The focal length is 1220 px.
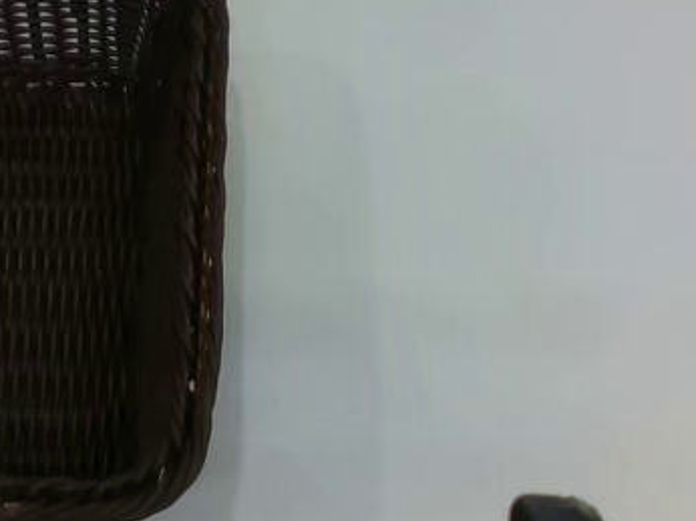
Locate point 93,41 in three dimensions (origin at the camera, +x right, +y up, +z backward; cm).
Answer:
(-12.9, 11.2, -61.2)

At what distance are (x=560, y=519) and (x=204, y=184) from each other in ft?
1.243

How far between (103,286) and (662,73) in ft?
1.036

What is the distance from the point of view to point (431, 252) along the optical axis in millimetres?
582

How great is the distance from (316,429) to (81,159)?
0.597 feet

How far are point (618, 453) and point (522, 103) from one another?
0.648ft

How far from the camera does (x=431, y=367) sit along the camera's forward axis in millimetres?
546

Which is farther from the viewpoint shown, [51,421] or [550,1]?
[550,1]

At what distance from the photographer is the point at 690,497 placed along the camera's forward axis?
522 mm

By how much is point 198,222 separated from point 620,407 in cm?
20.3

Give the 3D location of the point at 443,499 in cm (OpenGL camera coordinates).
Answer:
(3.9, -9.8, -51.1)

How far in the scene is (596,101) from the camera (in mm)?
646

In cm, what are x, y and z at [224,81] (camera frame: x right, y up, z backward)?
(-5.3, 7.8, -52.8)

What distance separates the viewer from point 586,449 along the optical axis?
530 millimetres

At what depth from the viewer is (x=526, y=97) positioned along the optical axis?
0.643 m

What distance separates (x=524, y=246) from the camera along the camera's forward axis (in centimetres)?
58.9

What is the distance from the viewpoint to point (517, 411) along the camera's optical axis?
1.763ft

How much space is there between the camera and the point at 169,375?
17.19 inches

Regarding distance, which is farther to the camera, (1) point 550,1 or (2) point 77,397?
(1) point 550,1

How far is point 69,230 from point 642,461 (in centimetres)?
27.3
